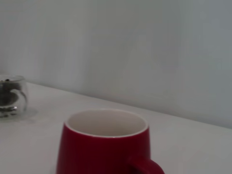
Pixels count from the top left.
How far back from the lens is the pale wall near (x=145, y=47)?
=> approximately 52.7 cm
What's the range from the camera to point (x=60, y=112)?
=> approximately 47.3 cm
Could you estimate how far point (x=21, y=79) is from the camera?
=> approximately 44.0 cm
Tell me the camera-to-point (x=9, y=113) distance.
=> approximately 41.5 cm
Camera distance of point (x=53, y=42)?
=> approximately 67.8 cm
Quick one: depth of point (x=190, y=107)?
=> approximately 50.1 cm
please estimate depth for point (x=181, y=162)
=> approximately 30.5 cm
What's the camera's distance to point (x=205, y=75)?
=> approximately 47.4 cm
